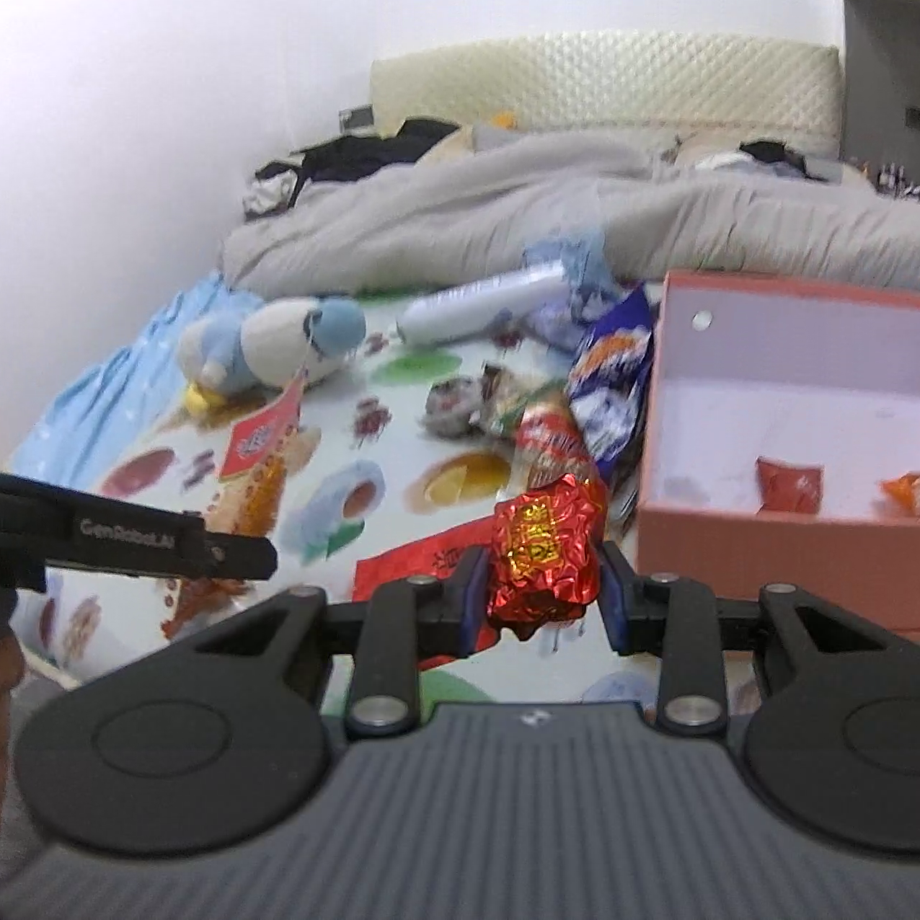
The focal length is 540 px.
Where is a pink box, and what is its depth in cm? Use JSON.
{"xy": [867, 384], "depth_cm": 50.2}
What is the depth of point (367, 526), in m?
0.412
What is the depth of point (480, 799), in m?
0.043
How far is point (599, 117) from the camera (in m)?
1.720
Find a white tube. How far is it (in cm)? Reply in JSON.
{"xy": [458, 313], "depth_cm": 64.2}
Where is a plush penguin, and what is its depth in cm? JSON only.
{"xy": [231, 352], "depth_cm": 54.6}
